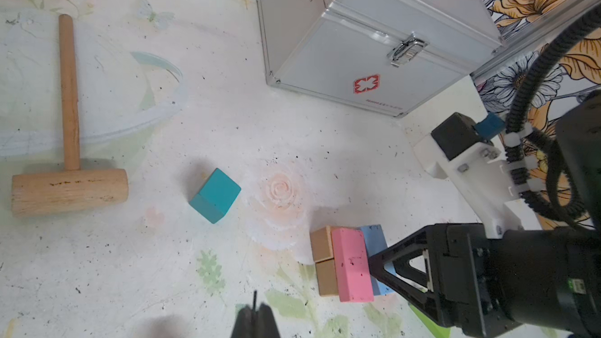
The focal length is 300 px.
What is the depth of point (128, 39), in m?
0.322
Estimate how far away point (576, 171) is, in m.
0.148
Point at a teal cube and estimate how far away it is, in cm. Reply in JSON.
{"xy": [211, 201], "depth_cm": 25.8}
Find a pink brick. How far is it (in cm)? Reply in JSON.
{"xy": [349, 244], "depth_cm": 28.7}
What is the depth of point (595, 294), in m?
0.163
